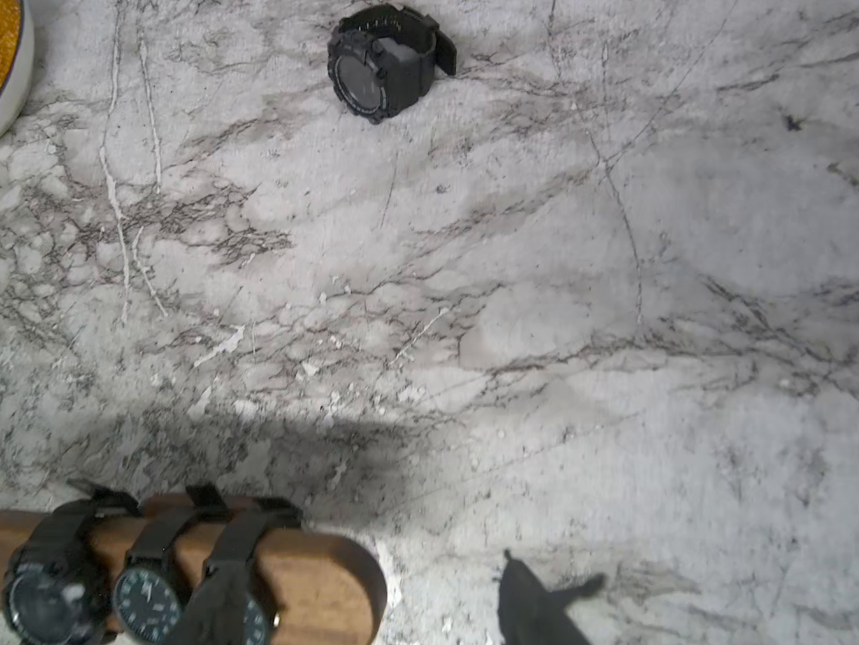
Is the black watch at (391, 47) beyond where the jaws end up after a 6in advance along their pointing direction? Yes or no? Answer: Yes
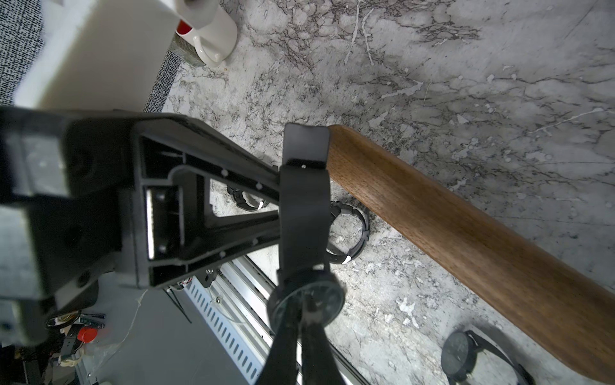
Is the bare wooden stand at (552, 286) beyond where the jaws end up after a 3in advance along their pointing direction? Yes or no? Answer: No
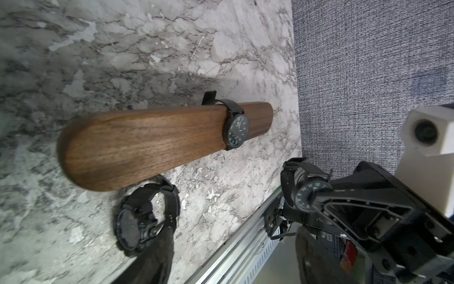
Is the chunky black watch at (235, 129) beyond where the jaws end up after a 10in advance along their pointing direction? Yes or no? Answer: No
